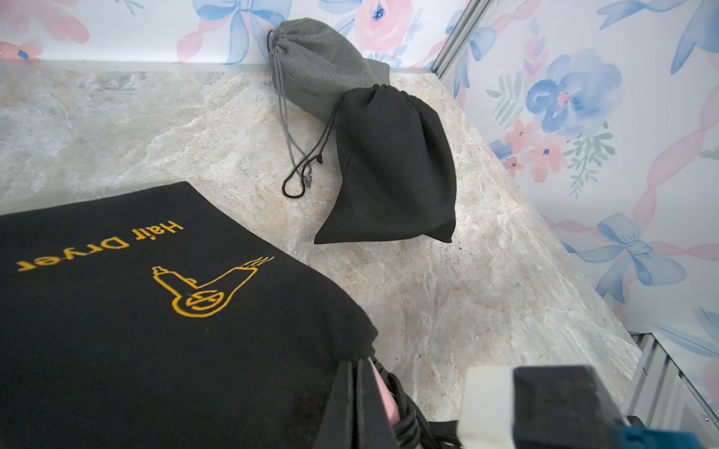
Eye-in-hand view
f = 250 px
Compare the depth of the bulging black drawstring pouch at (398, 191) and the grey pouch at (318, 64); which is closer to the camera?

bulging black drawstring pouch

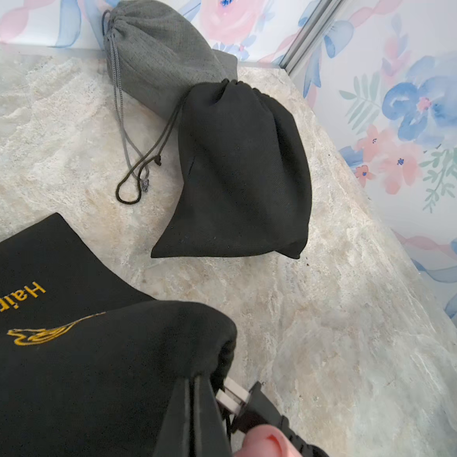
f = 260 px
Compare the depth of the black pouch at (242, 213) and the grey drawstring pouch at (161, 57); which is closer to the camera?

black pouch

